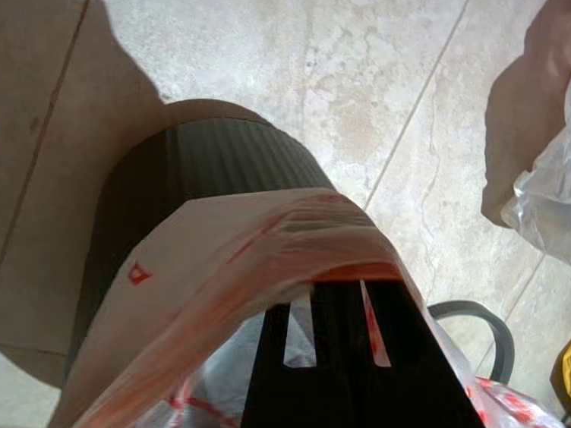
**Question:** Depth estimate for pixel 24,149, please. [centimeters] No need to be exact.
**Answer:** 38 centimeters.

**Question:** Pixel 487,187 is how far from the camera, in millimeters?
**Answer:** 573 millimeters.

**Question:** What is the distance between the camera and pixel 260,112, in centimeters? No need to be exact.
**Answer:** 44 centimeters.

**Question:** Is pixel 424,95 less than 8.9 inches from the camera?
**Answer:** No.

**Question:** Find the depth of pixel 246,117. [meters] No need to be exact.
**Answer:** 0.44 meters.

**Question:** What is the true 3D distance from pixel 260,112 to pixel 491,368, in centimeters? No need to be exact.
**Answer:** 51 centimeters.

